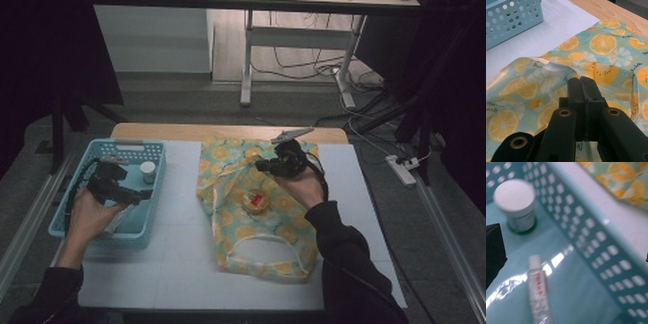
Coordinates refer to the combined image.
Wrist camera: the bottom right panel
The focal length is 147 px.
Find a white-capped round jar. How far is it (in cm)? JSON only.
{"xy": [515, 199], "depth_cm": 14.6}
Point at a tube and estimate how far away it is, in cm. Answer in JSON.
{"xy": [537, 291], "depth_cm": 14.5}
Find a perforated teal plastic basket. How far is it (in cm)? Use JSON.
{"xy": [611, 253], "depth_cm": 12.3}
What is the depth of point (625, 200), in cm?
21.7
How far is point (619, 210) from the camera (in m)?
0.221
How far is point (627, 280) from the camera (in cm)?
12.4
